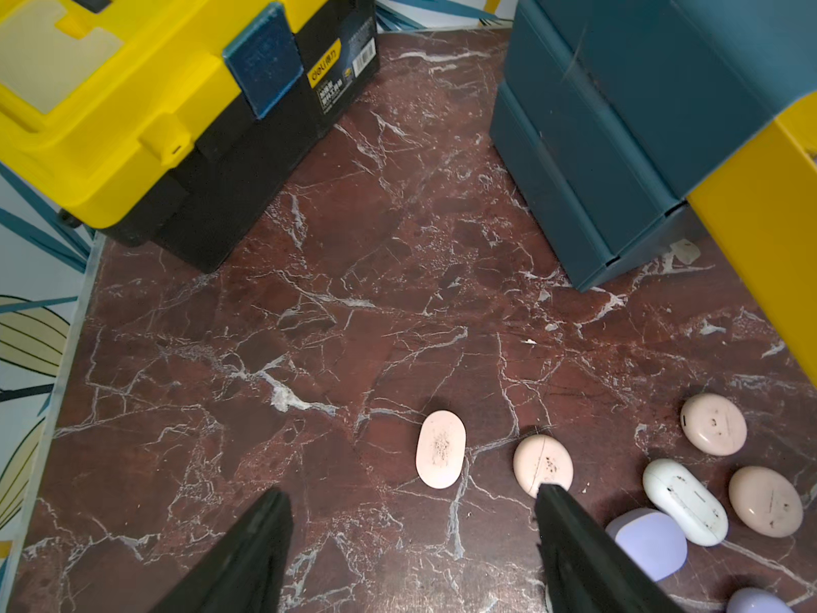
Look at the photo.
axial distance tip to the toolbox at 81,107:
18.1 centimetres
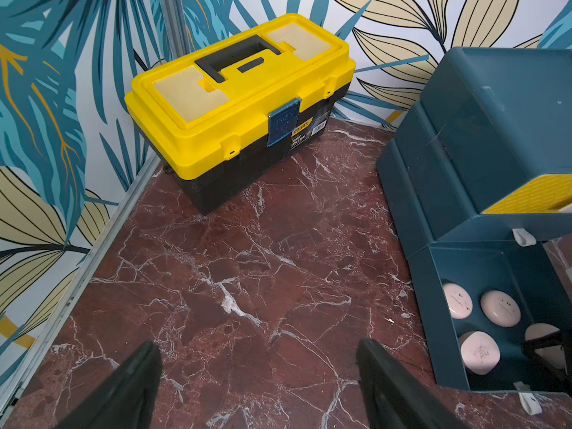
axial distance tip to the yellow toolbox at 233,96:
29.8 centimetres
